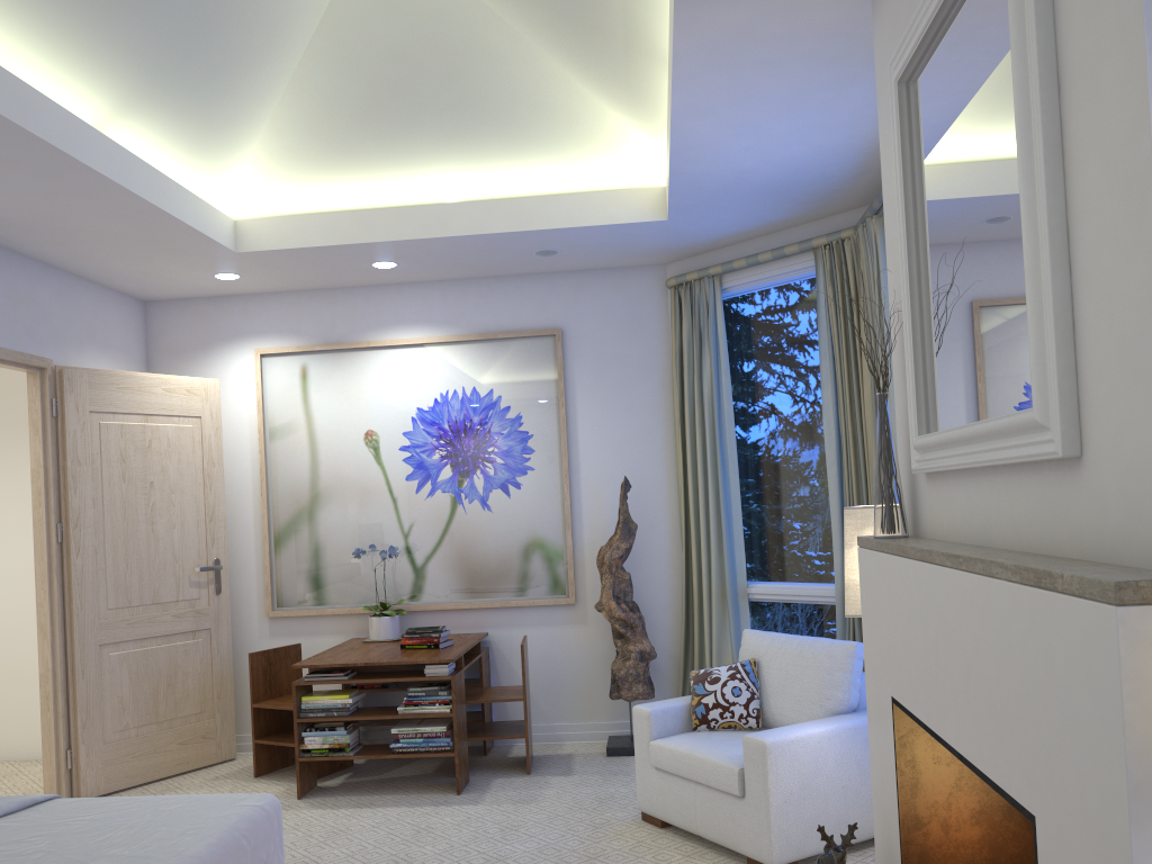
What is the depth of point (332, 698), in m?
4.55
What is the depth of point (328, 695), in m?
4.55
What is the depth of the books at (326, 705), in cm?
455.4
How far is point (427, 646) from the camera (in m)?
4.84
